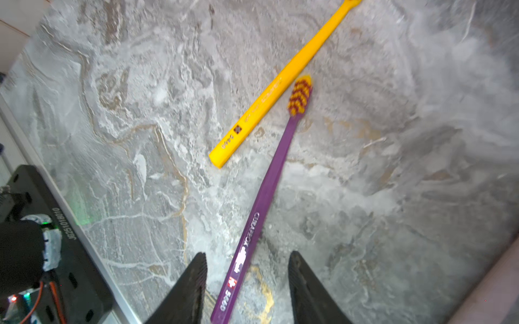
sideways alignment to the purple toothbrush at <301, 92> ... right by 3.6cm
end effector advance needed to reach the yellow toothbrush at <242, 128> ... 7.4cm
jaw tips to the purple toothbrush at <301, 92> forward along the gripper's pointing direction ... 7.0cm
